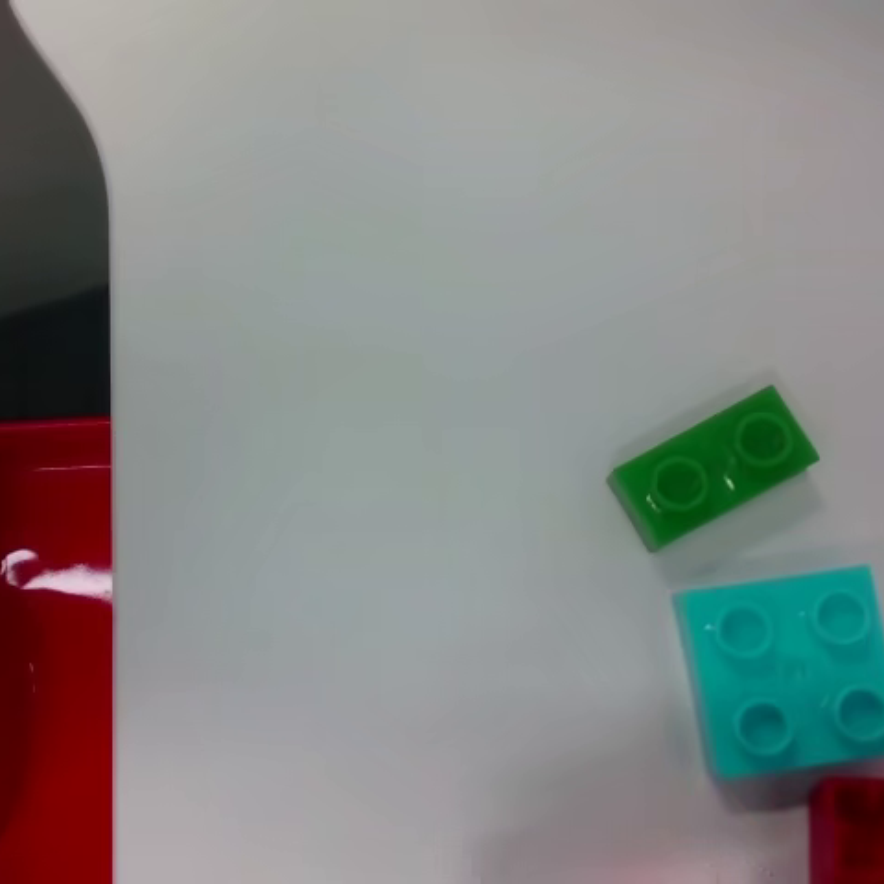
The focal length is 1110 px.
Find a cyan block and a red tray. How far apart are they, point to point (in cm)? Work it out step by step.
Cyan block: at (789, 654), depth ≈ 18.7 cm
Red tray: at (6, 501), depth ≈ 71.3 cm
Offset across the image ≈ 27.5 cm
Depth offset = 71.3 - 18.7 = 52.6 cm
Distance = sqrt(offset across the image^2 + depth offset^2) = sqrt(27.5^2 + 52.6^2) = 59.4 cm
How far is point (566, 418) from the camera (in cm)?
20.8
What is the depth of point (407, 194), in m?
0.22
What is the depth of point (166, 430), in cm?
21.8
